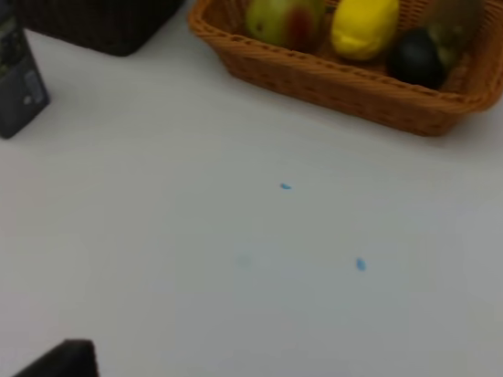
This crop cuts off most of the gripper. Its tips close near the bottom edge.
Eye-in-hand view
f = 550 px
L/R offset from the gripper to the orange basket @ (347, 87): Right: 4.6cm.
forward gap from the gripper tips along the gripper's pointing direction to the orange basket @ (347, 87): 40.6cm.
